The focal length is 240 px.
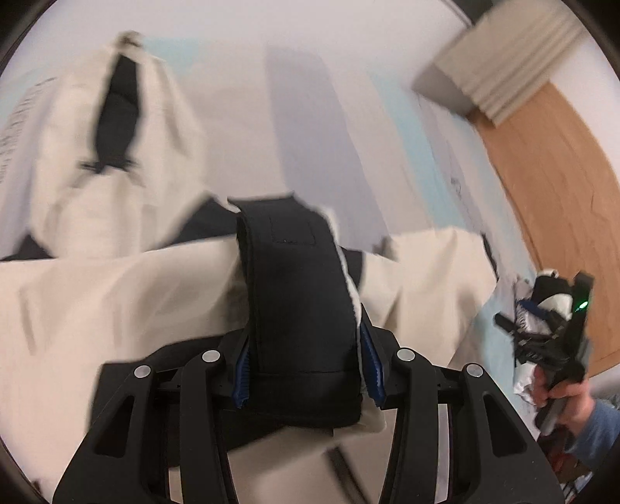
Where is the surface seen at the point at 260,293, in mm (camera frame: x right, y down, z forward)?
(-21, 17, 102)

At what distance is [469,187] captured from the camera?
21.12 inches

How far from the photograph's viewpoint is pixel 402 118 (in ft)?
1.626

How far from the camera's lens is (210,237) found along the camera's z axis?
0.194 metres

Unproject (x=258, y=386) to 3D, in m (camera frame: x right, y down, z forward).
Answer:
(-0.020, 0.053, 0.084)

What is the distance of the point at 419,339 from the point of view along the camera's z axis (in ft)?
0.780

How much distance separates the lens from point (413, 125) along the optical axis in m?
0.510

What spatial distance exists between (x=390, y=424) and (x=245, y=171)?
32.7cm

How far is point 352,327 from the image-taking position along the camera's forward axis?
0.339 feet

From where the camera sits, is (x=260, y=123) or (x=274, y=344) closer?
(x=274, y=344)

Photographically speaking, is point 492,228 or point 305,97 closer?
point 305,97

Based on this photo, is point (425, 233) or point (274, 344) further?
point (425, 233)

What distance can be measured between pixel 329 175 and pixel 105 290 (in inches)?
11.75

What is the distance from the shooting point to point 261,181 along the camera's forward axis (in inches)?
10.62

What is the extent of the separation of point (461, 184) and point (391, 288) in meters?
0.487

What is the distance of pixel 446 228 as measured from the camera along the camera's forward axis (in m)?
0.389

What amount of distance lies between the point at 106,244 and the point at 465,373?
0.813 ft
